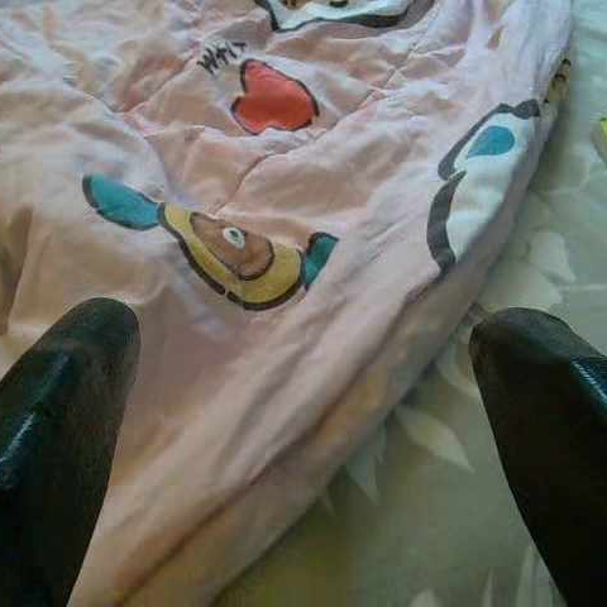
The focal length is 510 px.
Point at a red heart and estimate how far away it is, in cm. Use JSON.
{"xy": [273, 99], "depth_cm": 39.2}
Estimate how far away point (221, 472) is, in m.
0.18
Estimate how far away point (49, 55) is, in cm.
39.7
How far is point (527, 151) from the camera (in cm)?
28.6
